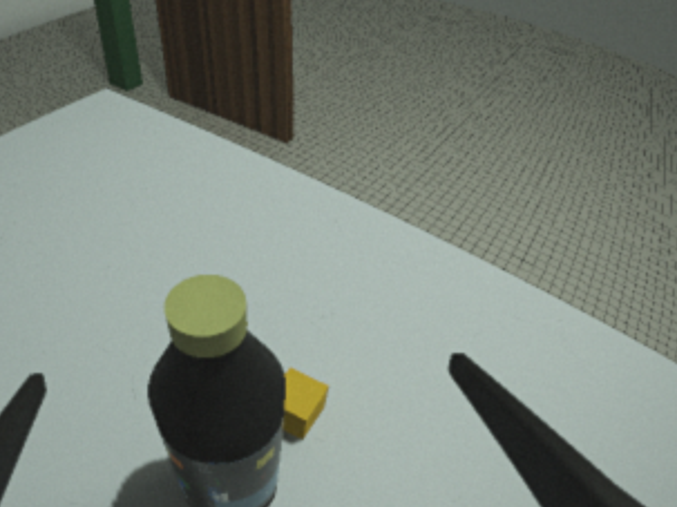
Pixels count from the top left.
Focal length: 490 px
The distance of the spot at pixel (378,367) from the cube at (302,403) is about 0.08 m.
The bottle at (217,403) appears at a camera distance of 0.18 m.
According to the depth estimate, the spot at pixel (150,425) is 0.32 m from the camera.
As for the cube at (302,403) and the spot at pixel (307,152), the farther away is the spot at pixel (307,152).
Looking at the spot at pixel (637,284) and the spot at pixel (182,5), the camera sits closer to the spot at pixel (637,284).
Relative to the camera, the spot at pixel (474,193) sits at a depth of 1.91 m.
